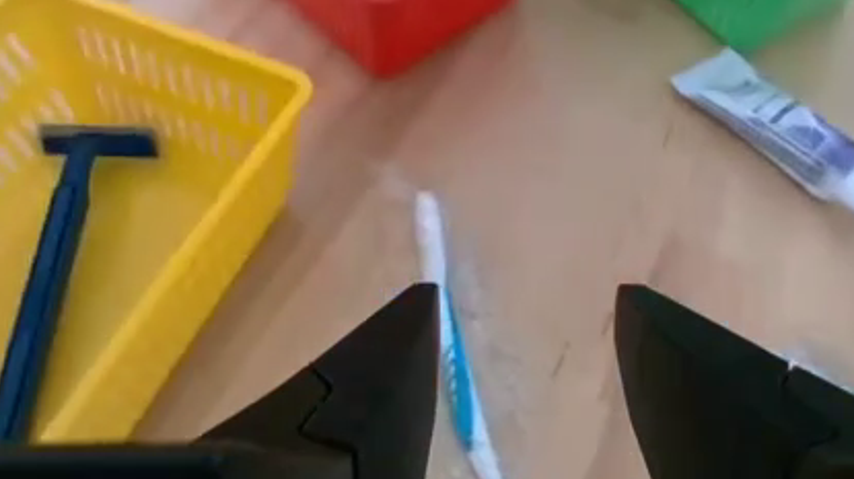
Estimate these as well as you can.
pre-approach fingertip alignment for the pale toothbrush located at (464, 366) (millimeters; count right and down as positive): [-13, +69]
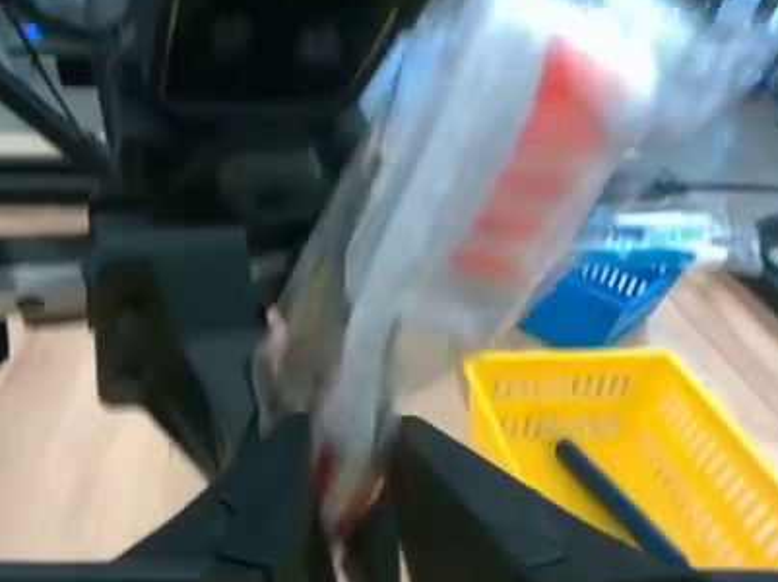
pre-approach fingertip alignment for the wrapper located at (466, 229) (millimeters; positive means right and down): [+11, -39]
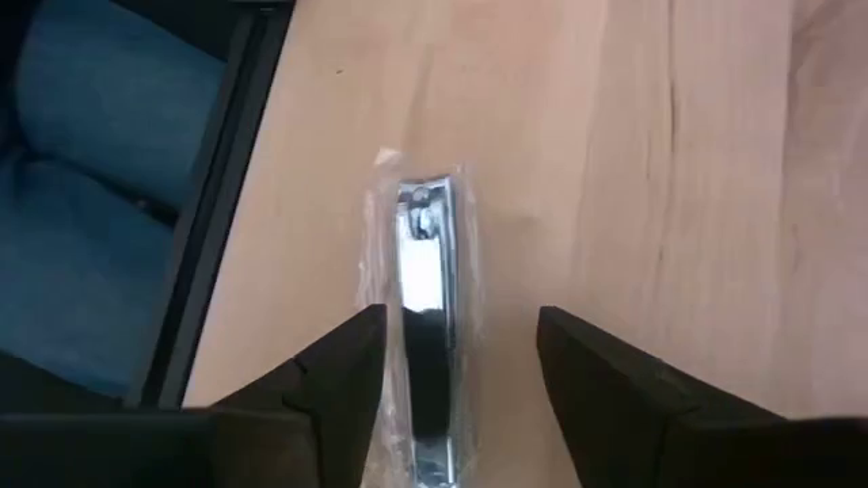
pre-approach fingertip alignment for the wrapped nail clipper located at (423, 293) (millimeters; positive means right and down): [-12, -6]
